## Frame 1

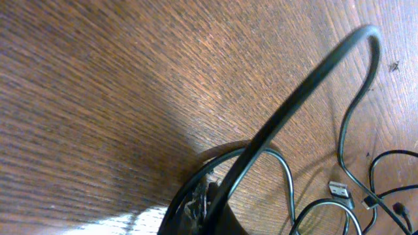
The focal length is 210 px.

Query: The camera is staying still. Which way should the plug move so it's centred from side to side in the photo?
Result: Left
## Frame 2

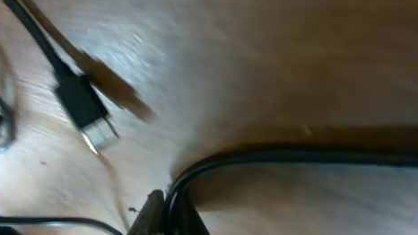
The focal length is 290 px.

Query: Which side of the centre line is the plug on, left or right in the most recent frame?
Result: Left
